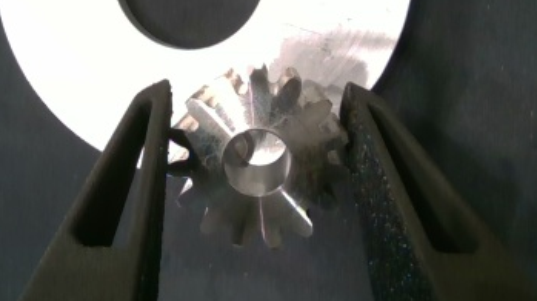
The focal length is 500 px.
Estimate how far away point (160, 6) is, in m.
0.17
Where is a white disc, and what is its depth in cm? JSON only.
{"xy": [322, 29], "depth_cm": 15.3}
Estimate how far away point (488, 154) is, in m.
0.16
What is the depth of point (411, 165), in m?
0.10
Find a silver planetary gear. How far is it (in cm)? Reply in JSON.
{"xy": [266, 138], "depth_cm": 11.4}
